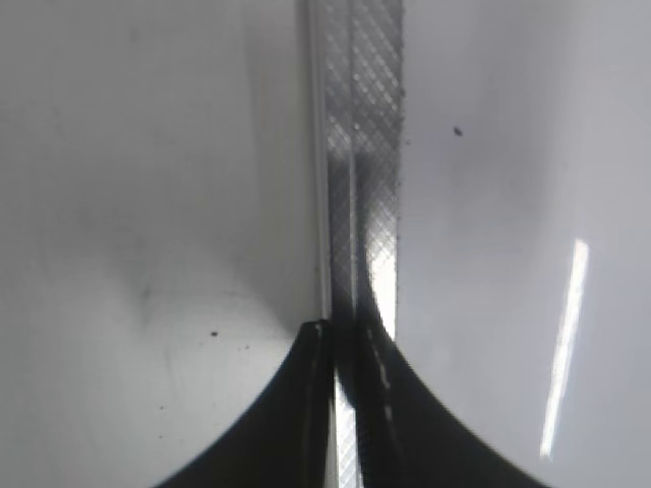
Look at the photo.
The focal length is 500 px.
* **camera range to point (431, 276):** 113 millimeters
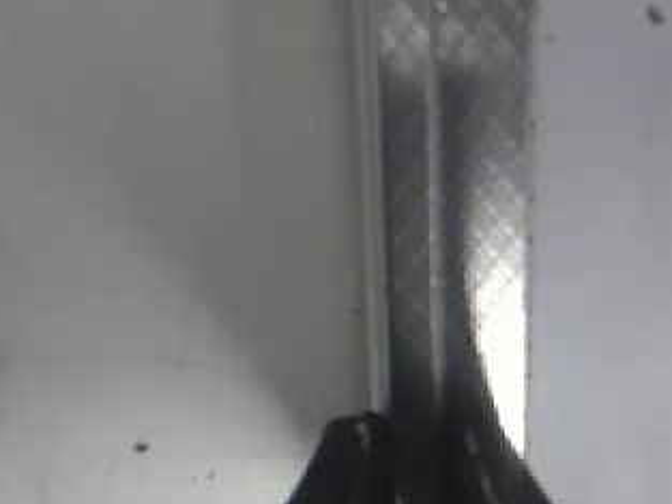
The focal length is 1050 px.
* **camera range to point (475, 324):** 115 millimeters
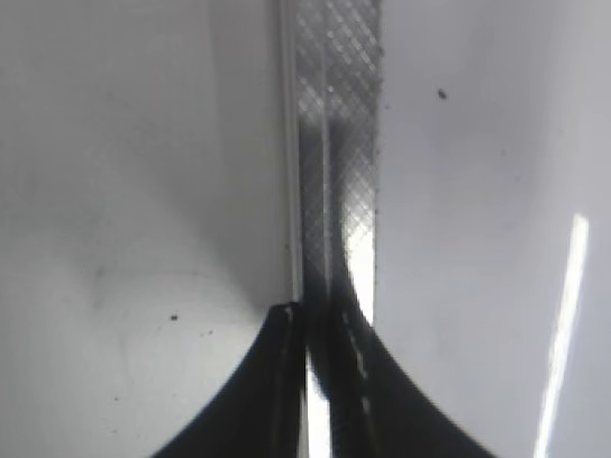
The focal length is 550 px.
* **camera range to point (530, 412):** 142 millimeters
